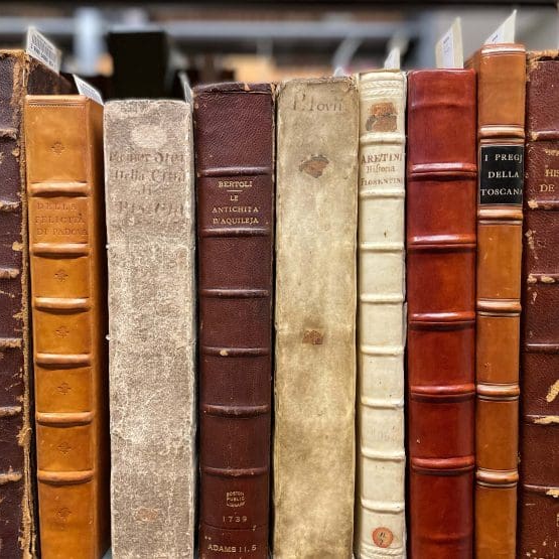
I'd like the distance from the camera to the bookmark slip in book at [450, 47].
a: 24 inches b: 53 inches c: 116 inches d: 11 inches
Answer: a: 24 inches
I'd like the distance from the camera to the black leather spine label at [501, 174].
a: 23 inches b: 34 inches
Answer: a: 23 inches
I'd like the distance from the camera to point [289, 280].
a: 23 inches b: 14 inches
Answer: a: 23 inches
I'd like the distance from the camera to point [126, 134].
a: 23 inches b: 12 inches
Answer: a: 23 inches
I'd like the distance from the camera to point [437, 271].
a: 23 inches b: 42 inches
Answer: a: 23 inches
